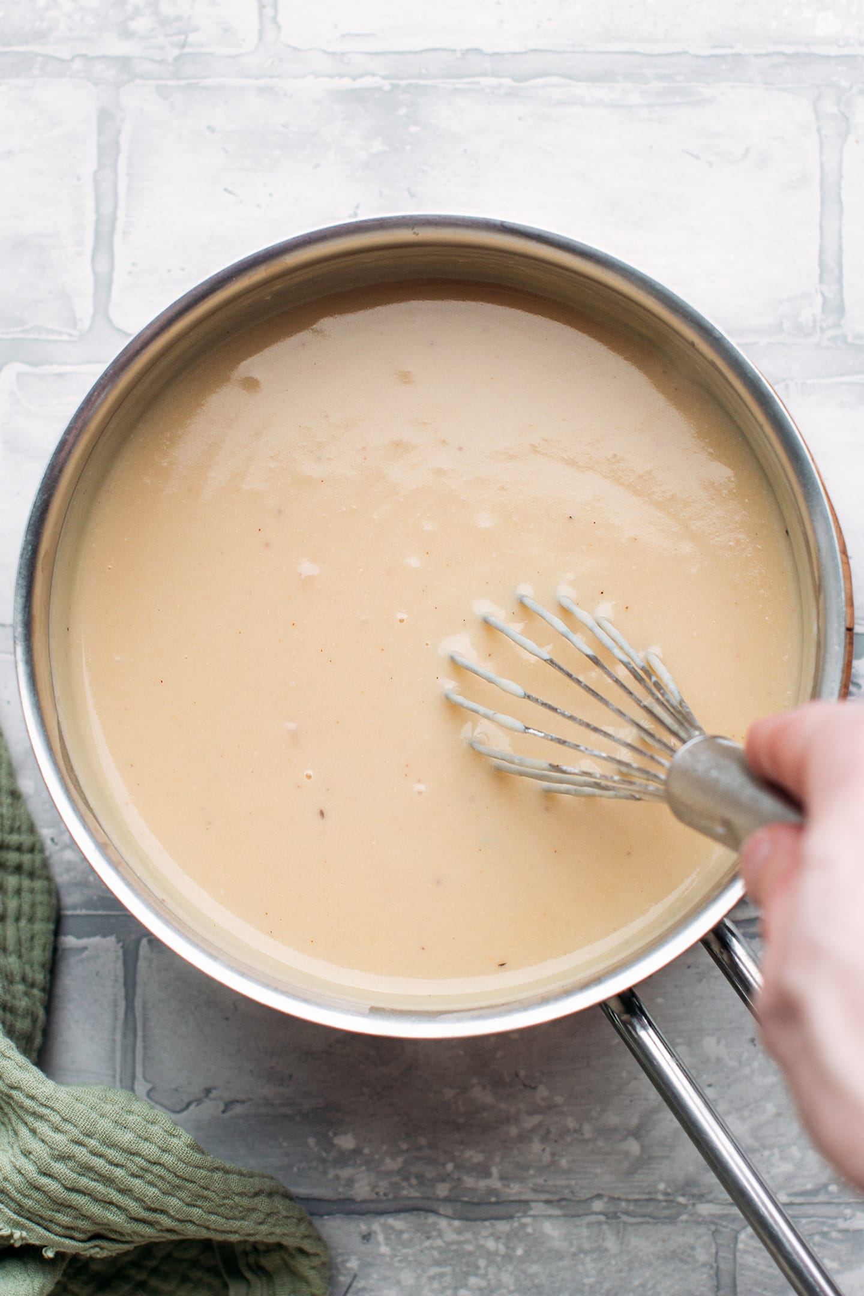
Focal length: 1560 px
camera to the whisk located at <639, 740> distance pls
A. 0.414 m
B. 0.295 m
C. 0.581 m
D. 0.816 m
A.

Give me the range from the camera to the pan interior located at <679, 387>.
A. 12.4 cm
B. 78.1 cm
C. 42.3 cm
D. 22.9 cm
C.

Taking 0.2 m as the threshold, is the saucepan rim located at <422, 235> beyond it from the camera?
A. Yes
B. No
A.

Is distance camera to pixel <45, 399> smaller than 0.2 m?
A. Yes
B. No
B.

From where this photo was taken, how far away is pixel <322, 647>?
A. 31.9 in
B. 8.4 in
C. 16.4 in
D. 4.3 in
C.

